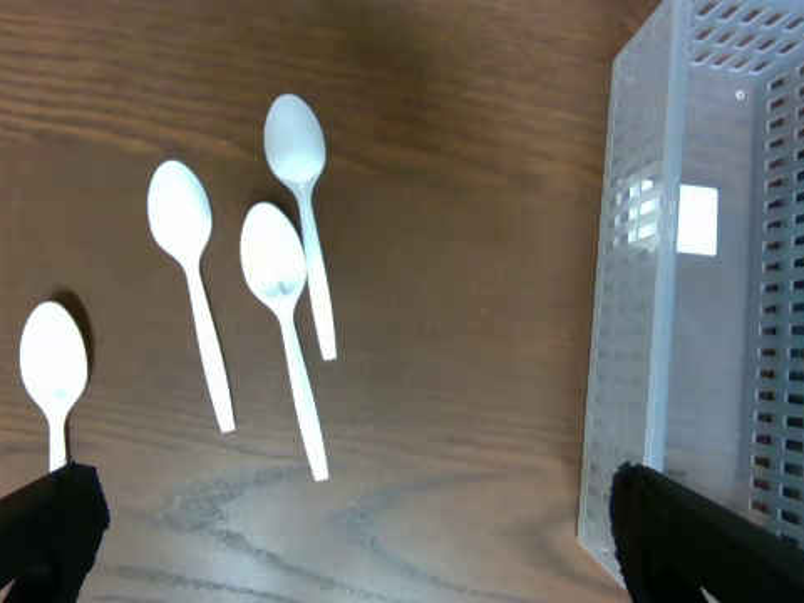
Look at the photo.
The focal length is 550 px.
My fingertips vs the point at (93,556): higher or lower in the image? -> higher
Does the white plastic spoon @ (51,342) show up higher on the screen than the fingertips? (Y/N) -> Y
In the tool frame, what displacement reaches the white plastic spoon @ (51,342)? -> 178 millimeters left, 90 millimeters down and 207 millimeters forward
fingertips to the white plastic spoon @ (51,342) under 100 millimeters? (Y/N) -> N
